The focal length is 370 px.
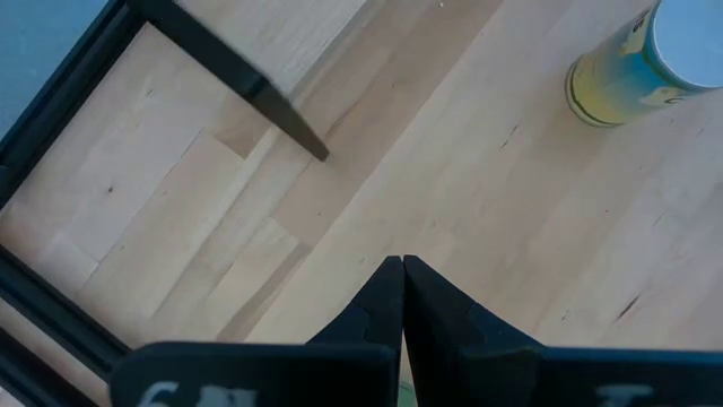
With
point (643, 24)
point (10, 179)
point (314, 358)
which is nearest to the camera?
point (314, 358)

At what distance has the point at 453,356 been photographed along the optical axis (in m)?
0.061

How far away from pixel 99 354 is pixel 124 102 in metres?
0.216

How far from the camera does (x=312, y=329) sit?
310 millimetres

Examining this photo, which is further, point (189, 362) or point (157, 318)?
point (157, 318)

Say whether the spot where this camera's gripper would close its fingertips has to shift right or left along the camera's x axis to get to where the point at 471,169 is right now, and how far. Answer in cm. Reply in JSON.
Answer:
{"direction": "right", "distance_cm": 8.1}

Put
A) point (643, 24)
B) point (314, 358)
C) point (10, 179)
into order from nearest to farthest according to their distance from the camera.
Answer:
point (314, 358), point (643, 24), point (10, 179)

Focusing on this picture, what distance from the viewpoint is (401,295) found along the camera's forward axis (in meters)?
0.078

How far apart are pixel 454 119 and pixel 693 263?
23.3 cm

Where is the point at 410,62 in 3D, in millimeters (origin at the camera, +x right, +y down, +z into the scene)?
(39, -124, 314)

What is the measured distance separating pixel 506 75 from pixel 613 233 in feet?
0.530

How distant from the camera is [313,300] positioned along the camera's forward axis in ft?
1.020

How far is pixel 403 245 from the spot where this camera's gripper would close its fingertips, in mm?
203

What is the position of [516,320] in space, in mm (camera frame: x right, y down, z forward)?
(128, 95, 306)

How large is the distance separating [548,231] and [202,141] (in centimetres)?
30.6

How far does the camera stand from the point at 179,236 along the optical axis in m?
0.316

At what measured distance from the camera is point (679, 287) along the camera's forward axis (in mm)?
302

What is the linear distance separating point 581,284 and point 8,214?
50.0 centimetres

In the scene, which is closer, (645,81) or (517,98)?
(645,81)

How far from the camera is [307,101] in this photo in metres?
0.316

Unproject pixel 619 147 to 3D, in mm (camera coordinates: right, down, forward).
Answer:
(216, -50, 307)

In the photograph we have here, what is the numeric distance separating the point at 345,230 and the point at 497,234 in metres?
0.129

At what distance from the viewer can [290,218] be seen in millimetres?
314

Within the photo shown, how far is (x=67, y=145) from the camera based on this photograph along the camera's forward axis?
12.61 inches

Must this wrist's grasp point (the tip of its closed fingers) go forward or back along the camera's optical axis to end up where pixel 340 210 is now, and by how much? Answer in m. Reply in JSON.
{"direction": "forward", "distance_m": 0.203}

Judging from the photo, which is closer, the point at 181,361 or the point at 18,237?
the point at 181,361

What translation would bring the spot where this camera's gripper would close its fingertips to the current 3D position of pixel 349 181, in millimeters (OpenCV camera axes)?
(-23, -41, 203)
